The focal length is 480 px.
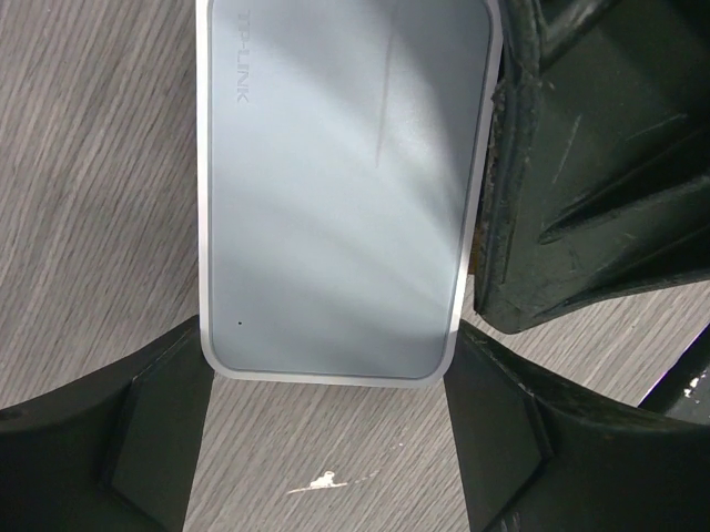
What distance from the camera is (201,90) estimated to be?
111mm

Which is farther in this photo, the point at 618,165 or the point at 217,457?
the point at 217,457

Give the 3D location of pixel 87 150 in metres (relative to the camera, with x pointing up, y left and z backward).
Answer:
(0.034, 0.079, -0.136)

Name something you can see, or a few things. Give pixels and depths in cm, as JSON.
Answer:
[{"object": "switch", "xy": [342, 188], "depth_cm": 11.8}]

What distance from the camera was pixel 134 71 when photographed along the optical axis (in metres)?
0.132

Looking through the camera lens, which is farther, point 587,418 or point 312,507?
point 312,507

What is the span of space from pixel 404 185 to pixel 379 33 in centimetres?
3.5

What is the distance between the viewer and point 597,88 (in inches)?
3.30

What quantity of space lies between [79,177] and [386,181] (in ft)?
0.303

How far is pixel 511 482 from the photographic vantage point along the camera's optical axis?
9.0 cm

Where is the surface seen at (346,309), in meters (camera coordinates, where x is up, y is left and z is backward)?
(-0.012, 0.002, -0.127)

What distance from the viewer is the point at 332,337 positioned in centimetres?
12.9

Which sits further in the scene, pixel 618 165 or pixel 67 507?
pixel 618 165

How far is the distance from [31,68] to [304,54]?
0.262 feet

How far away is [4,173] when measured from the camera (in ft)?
0.442

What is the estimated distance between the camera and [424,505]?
0.203 meters

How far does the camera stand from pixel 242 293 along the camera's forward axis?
124 millimetres
